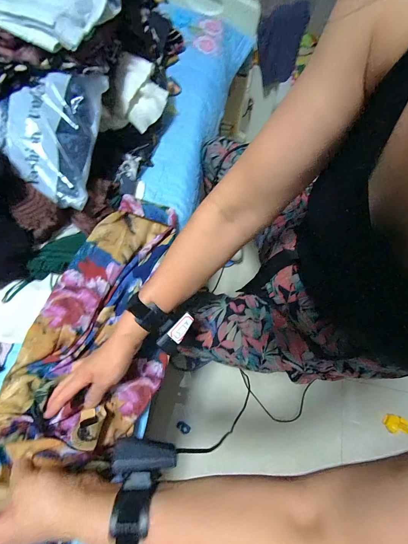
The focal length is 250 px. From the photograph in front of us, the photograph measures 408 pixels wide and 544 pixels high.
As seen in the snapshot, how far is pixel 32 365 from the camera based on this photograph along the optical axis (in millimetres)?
402

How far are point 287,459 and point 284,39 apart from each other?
1.47 meters

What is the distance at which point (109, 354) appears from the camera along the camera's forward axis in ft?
1.13

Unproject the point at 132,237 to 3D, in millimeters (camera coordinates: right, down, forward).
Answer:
(-139, -65, 495)

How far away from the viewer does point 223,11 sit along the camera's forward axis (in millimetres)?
897

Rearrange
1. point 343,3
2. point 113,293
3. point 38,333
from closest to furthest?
point 343,3
point 38,333
point 113,293

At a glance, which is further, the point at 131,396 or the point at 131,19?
the point at 131,19

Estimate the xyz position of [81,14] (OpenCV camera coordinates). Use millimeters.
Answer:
(-196, -408, 424)

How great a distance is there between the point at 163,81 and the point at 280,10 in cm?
63.9

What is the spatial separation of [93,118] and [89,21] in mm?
143

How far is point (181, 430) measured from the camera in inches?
32.84

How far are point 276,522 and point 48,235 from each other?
0.50 m

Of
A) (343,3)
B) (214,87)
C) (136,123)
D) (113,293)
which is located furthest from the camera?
(214,87)

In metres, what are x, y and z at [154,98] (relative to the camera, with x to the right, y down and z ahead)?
(-0.114, -0.395, 0.599)

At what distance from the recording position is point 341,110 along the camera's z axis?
8.40 inches

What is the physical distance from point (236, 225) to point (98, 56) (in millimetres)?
404

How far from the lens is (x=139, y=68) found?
576 mm

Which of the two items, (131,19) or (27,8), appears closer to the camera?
(27,8)

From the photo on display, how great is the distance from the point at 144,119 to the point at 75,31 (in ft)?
0.62

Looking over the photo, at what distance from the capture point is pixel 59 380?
1.277ft

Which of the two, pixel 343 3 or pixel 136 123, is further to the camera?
pixel 136 123

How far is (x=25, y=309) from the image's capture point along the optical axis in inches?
17.26

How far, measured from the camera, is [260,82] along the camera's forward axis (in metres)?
1.07
